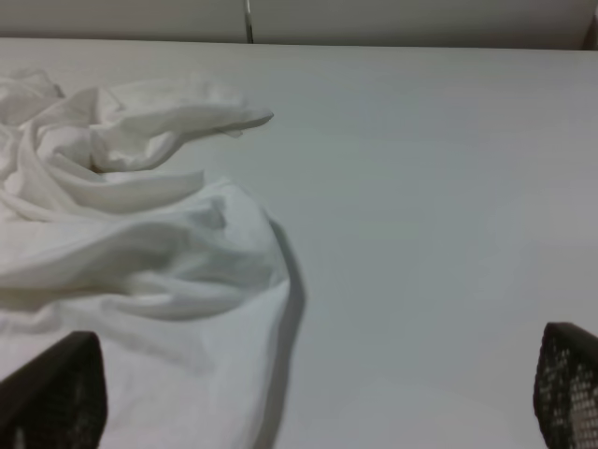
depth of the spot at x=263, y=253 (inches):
17
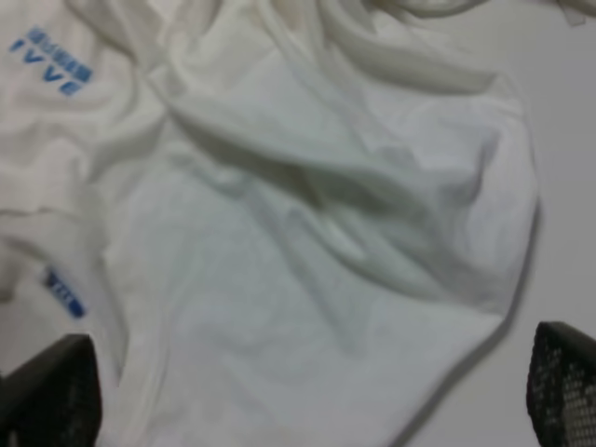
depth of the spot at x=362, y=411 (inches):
13
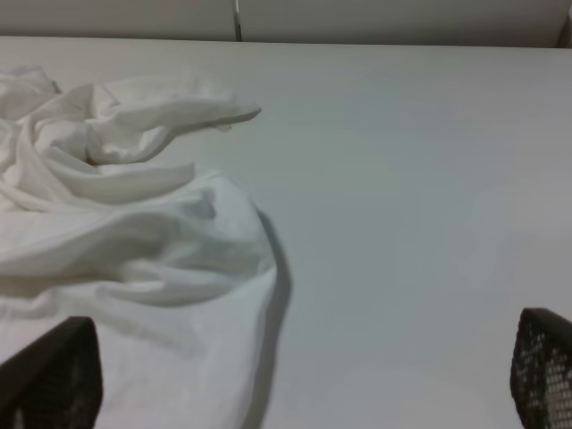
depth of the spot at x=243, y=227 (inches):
18
